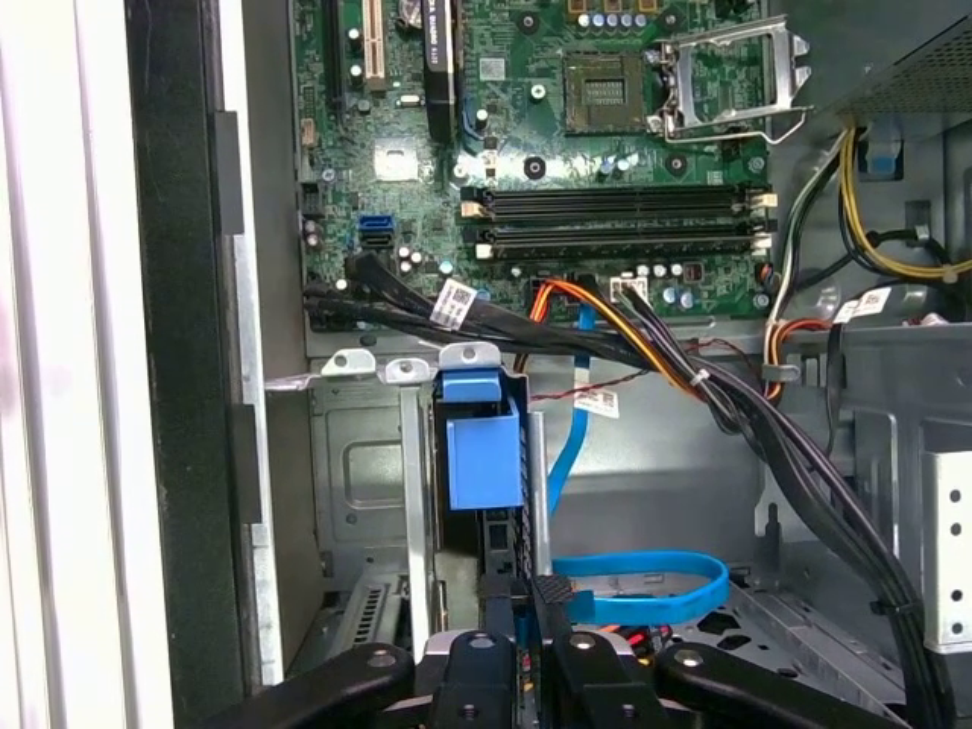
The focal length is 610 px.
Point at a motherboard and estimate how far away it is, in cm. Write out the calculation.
Position in the image: (488, 148)
Opposite edges: (299, 158), (766, 158)
Span in the image = 766 - 299 = 467 px
True span: about 24.6 cm
Distance = focal length * true span / span in the image = 610 * 24.6 / 467 = 32.1 cm
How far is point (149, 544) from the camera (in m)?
0.33
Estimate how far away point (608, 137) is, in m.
0.32
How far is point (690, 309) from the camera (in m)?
0.32
